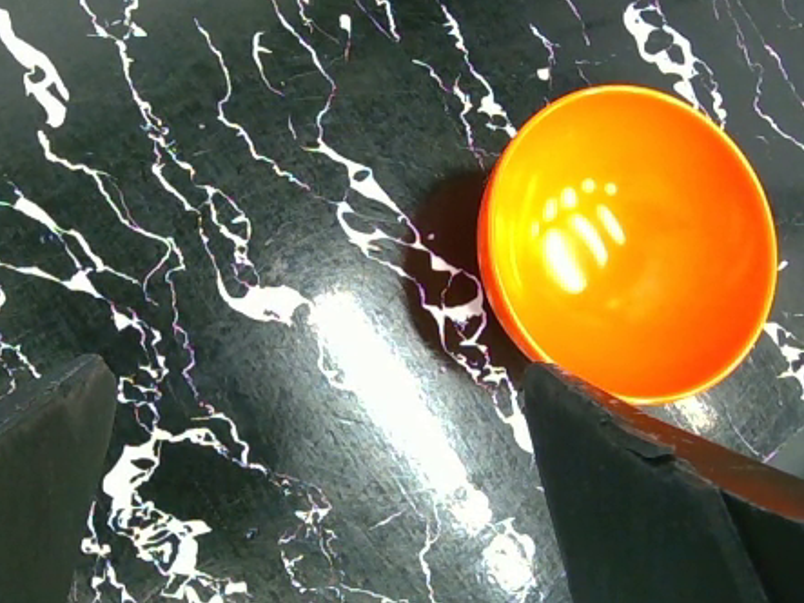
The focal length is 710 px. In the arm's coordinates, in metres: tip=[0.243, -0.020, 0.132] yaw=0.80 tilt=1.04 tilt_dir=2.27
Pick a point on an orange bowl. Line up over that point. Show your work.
Orange bowl: pixel (628, 233)
Spot straight below the gripper: (265, 393)
Offset right in the picture ≈ 0.139 m
Offset up in the picture ≈ 0.065 m
Picture right, in the arm's axes = (cos(yaw), sin(yaw)) = (cos(0.80), sin(0.80)) = (0.697, 0.717)
Picture up, in the arm's axes = (-sin(yaw), cos(yaw)) = (-0.717, 0.697)
Move = offset right · picture right + offset up · picture up = 0.139 · (0.697, 0.717) + 0.065 · (-0.717, 0.697) = (0.050, 0.145) m
Target = tip + move = (0.243, -0.020) + (0.050, 0.145) = (0.293, 0.125) m
Distance to move = √(0.050² + 0.145²) = 0.153 m
Already lined up (within 0.02 m)? 0.153 ≥ 0.02, so no
